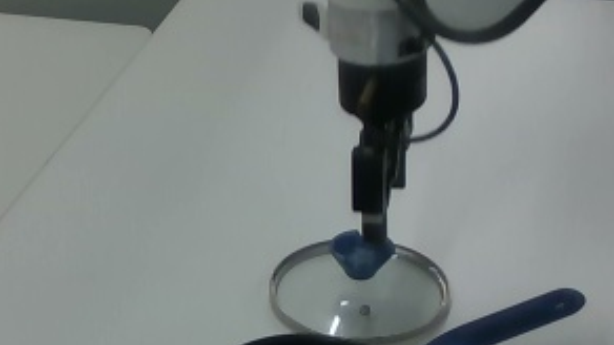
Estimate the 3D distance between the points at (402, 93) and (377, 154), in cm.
5.5
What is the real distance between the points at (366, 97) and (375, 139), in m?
0.039
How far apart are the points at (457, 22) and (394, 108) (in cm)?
16.7
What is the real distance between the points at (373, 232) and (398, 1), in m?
0.210
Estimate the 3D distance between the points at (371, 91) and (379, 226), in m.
0.122
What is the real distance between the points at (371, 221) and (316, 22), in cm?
17.9
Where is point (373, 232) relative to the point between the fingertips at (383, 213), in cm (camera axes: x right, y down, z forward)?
-1.9, 2.1, -4.8
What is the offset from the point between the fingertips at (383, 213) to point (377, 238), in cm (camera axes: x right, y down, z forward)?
-1.5, 2.6, -4.8
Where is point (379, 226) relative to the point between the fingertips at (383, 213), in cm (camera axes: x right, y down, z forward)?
-1.5, 1.6, -5.7
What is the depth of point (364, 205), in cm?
109.7
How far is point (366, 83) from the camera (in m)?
1.066
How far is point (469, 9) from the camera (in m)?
0.901
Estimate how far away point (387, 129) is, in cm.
109.0
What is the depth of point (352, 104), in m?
1.088
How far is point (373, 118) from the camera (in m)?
1.083
